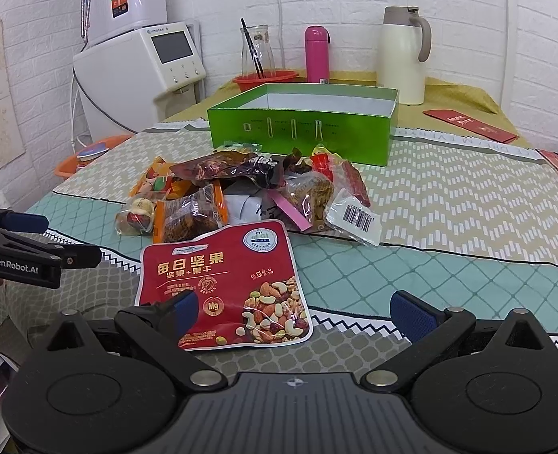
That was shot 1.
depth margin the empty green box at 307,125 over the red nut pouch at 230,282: 169 mm.
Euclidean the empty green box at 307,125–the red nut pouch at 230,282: 253 mm.
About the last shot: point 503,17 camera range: 483 mm.
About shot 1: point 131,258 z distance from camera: 268 mm.
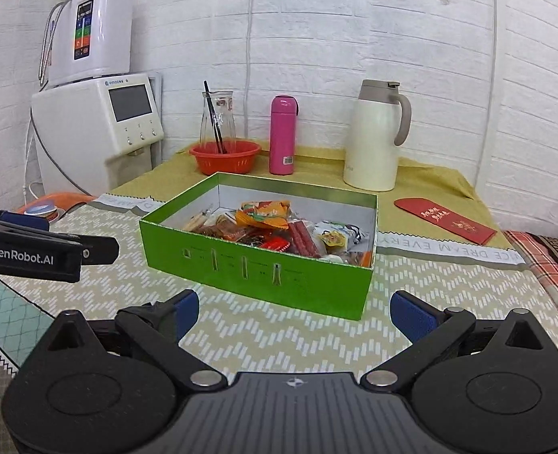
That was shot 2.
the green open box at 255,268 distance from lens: 307 mm.
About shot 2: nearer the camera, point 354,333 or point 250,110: Point 354,333.
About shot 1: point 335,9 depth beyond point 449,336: 597 mm.
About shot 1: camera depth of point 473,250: 231 mm.
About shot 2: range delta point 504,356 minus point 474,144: -606 mm.
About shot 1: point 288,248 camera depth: 239 mm.
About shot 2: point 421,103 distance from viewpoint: 658 mm.
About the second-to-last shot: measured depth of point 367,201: 255 mm.
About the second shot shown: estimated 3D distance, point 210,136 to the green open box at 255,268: 497 mm.
